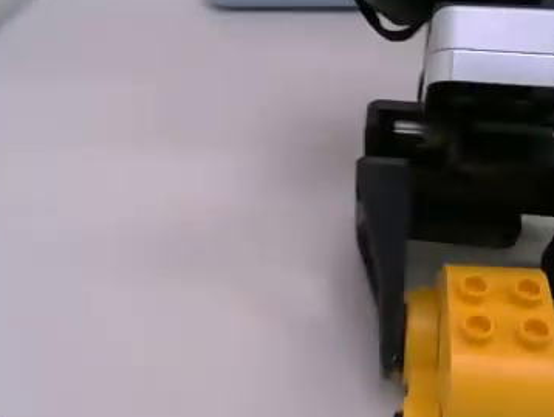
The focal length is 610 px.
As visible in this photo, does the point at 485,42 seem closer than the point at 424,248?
Yes

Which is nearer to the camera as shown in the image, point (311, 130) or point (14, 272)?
point (14, 272)

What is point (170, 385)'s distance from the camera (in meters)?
0.240

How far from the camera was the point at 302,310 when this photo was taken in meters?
0.264

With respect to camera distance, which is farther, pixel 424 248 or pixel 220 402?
pixel 424 248

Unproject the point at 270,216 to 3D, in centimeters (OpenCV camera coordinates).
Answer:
(-0.3, 0.4, 31.5)

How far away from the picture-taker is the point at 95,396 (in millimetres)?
238

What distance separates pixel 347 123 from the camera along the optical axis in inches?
14.92

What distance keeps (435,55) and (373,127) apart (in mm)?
62

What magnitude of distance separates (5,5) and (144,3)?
0.132 meters

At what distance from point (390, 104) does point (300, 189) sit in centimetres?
9.5

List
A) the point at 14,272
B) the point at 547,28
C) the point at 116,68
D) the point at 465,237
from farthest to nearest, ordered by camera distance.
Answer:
the point at 116,68, the point at 14,272, the point at 465,237, the point at 547,28

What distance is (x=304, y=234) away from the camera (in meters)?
0.302

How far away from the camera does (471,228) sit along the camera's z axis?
0.864 feet

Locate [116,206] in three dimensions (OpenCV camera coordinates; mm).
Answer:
(-87, -1, 330)

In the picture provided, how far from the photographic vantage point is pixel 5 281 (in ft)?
0.958

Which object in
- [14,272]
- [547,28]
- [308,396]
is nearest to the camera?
[547,28]

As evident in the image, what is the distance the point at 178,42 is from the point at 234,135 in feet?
0.498

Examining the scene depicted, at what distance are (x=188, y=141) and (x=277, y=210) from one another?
0.091 meters

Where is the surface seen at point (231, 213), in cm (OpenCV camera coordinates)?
(-2.4, 0.3, 31.9)

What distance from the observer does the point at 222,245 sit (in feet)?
0.984

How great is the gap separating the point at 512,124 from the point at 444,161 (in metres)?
0.029

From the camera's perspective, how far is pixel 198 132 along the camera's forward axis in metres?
0.383
